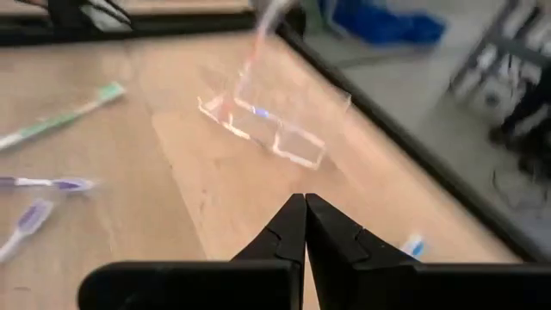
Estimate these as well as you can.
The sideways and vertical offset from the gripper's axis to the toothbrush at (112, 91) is 0.23 m left and 0.01 m up.
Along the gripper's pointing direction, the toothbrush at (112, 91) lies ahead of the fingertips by 0.28 m.
